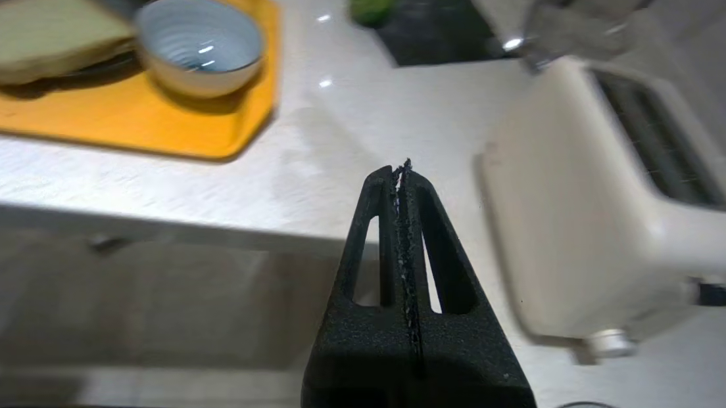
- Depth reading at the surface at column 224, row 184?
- 38.3 centimetres
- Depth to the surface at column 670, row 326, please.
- 35.8 centimetres
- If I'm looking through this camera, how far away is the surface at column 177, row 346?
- 106.4 centimetres
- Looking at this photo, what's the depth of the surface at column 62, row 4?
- 40.6 centimetres
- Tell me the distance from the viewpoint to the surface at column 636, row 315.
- 33.5 centimetres
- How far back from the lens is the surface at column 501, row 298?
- 41.2 centimetres
